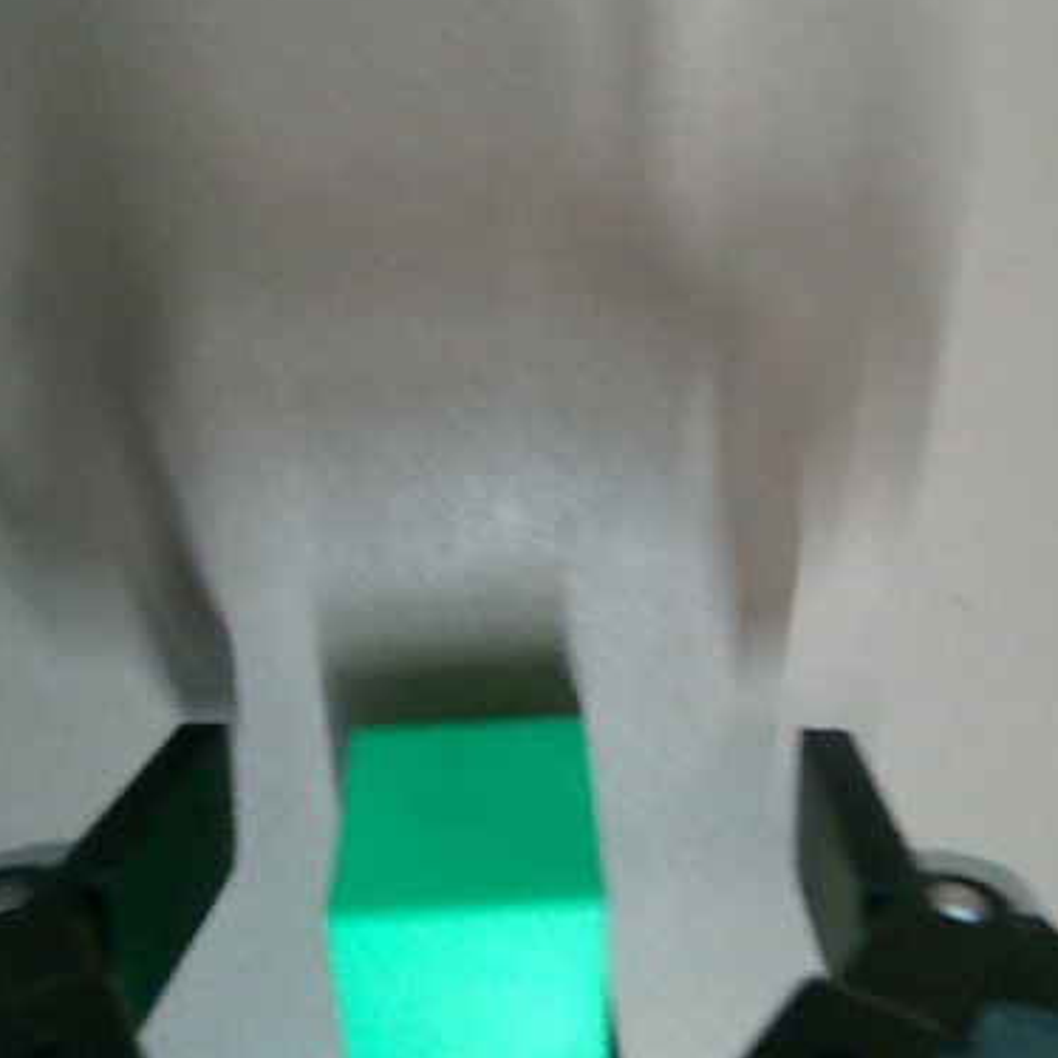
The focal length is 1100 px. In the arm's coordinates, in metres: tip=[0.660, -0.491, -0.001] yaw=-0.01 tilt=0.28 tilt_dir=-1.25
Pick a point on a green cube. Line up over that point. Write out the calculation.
Green cube: at (471, 898)
Spot straight below the gripper: (517, 811)
Gap right in the image ≈ -0.006 m
Gap up in the image ≈ 0.015 m (measured parallel to the ground, though from here the point appears below the landing spot)
Image right, in the arm's axes = (cos(yaw), sin(yaw)) = (cos(-0.01), sin(-0.01)) = (1.000, -0.010)
Image up, in the arm's axes = (-sin(yaw), cos(yaw)) = (0.010, 1.000)
Move = gap right × image right + gap up × image up = -0.006 × (1.000, -0.010) + 0.015 × (0.010, 1.000) = (-0.006, 0.015) m
Goal = tip + move = (0.660, -0.491) + (-0.006, 0.015) = (0.654, -0.476) m
Distance to move = √((-0.006)² + 0.015²) = 0.016 m
Lined up before moving (within 0.02 m)? 0.016 < 0.02, so yes
